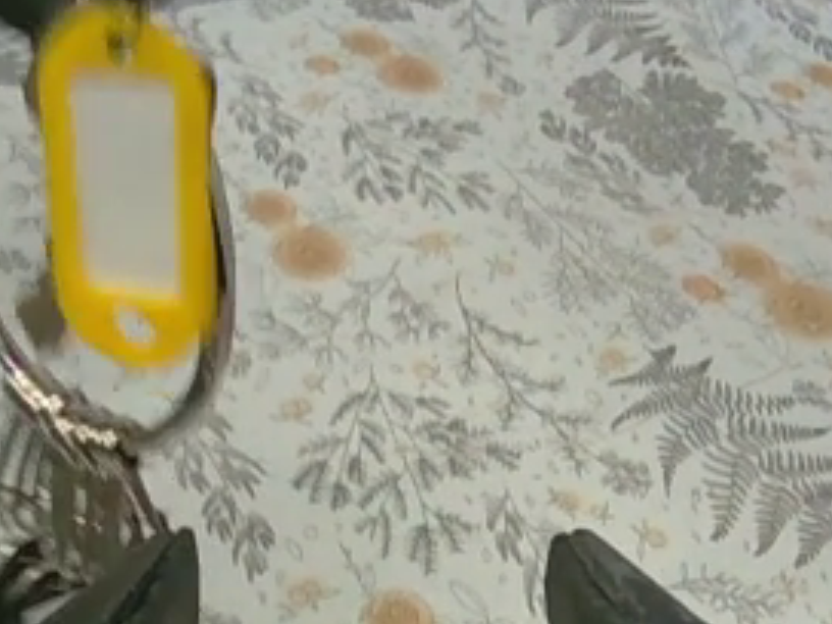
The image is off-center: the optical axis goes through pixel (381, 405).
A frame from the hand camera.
[request] Find the yellow tag in the camera frame (x right, y down, z forward) and report its coordinates in cm.
[reply] (-3.2, -3.9, 14.8)
